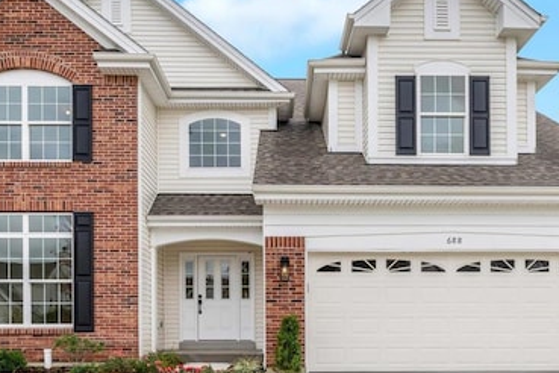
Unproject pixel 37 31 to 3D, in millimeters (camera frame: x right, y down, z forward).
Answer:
(-4440, -2845, 14404)

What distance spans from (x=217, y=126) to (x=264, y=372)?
580 cm

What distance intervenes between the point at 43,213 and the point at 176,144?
3584 mm

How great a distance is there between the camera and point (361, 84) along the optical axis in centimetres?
1586

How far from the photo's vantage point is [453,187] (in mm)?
13896

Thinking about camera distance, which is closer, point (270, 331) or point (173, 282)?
point (270, 331)

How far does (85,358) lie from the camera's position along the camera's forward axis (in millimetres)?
14021

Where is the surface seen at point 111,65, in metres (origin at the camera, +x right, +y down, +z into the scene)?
(-3.02, -2.16, 14.16)

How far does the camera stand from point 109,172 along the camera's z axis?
14.5 metres

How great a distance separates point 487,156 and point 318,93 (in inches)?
153

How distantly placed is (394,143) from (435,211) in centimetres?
168

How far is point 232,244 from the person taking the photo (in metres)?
16.8

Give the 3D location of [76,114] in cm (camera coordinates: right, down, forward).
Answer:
(-370, -131, 1439)

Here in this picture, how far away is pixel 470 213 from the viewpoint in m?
14.2

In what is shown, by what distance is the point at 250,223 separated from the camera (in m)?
15.4

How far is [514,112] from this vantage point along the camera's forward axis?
15.3 metres

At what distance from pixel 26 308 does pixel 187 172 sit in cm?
446

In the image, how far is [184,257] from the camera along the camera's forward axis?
16917 mm

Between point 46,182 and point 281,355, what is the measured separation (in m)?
5.25

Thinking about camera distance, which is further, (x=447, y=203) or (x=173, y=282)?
(x=173, y=282)
